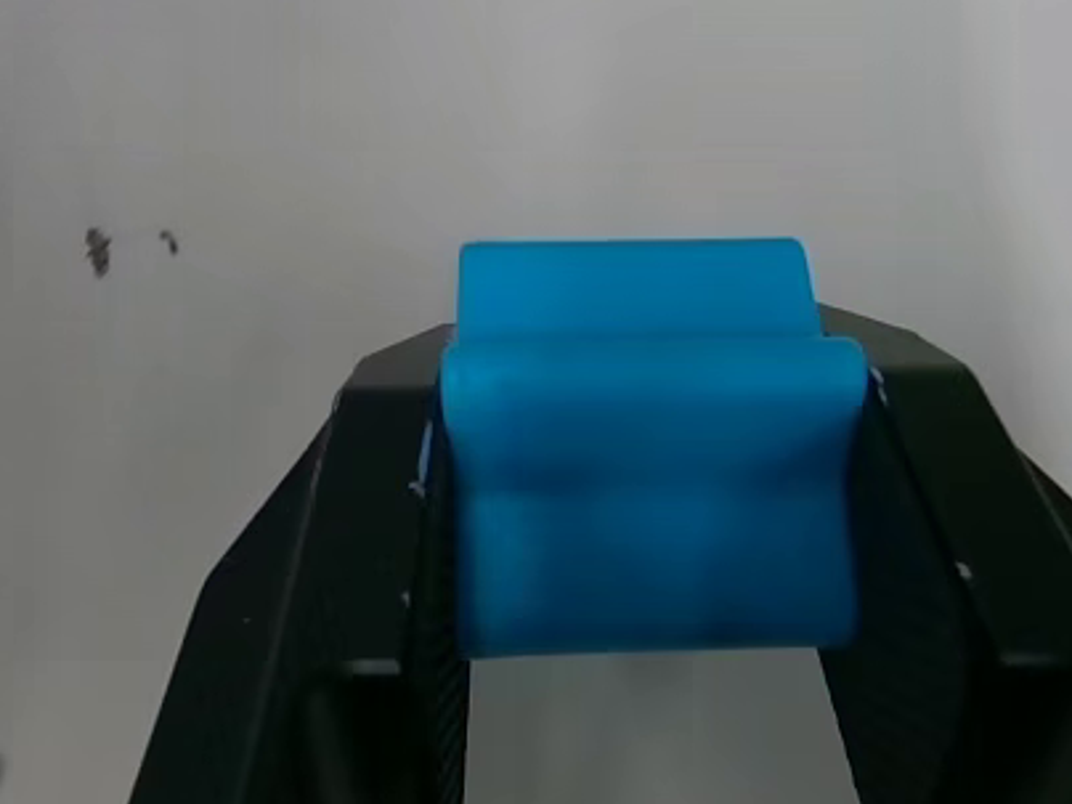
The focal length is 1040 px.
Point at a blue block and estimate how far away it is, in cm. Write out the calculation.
Location: (646, 447)
Edges: (653, 243), (658, 649)
Apparent size = √((658 - 653)² + (649 - 243)²) = 406 px
True size ≈ 2.9 cm
Depth = focal length · true size / apparent size = 1040 · 2.9 / 406 = 7.4 cm
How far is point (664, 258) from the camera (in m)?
0.080
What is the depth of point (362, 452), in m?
0.066
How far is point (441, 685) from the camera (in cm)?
6.3
